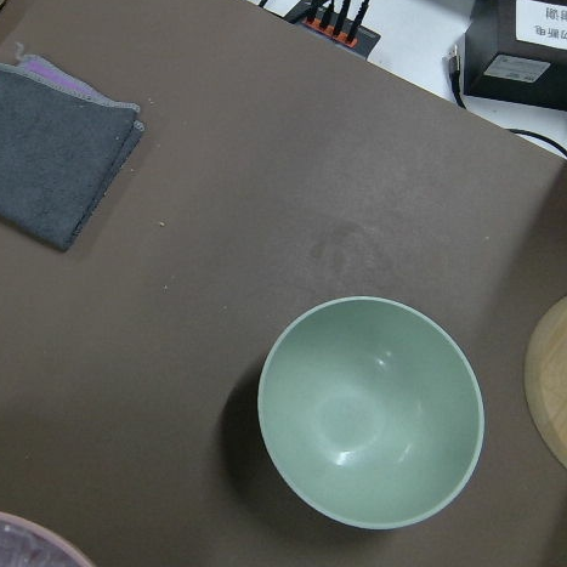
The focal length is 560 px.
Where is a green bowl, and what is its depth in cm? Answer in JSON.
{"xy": [373, 418], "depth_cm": 37.6}
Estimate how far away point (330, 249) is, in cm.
42.1
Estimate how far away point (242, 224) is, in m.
0.42
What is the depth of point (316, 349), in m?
0.37
